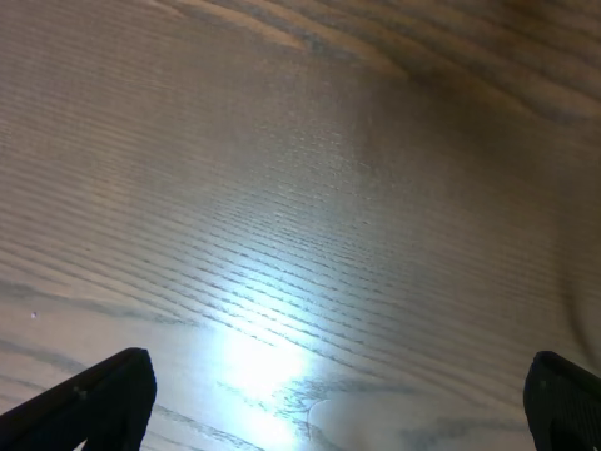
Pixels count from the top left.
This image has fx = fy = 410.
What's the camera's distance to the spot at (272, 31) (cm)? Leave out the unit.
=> 23.6
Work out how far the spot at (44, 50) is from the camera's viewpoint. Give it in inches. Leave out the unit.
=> 10.1
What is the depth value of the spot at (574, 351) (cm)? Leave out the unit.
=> 23.6
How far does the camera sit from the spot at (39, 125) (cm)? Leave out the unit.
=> 26.3
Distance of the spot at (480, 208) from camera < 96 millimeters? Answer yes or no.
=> No
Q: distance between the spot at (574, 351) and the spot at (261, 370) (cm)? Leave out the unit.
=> 19.7
